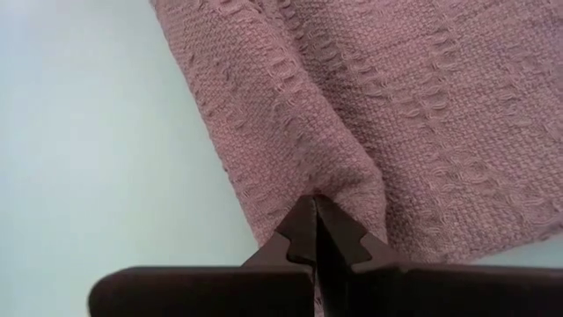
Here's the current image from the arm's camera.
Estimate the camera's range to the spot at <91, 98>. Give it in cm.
20.6 centimetres.

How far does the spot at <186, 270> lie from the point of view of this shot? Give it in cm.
3.6 centimetres.

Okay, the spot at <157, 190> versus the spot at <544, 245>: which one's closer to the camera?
The spot at <544, 245>.

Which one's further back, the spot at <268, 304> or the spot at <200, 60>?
The spot at <200, 60>.

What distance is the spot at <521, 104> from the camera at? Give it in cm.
13.5 centimetres.

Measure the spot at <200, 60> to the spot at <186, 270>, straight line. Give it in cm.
11.5 centimetres.

